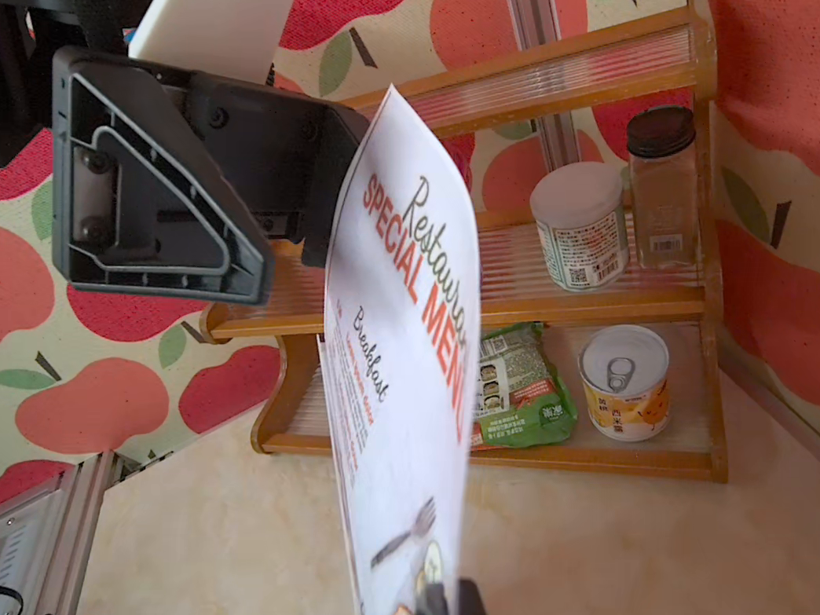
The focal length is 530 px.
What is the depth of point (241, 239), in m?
0.142
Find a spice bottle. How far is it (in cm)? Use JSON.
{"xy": [660, 201], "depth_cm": 37.1}
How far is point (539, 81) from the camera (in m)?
0.385
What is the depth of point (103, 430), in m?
0.734
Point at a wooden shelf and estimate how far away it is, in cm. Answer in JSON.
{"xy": [582, 309], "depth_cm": 40.3}
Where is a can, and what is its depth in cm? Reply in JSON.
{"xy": [624, 382], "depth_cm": 44.3}
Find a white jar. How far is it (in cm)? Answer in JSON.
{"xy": [579, 227], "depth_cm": 37.9}
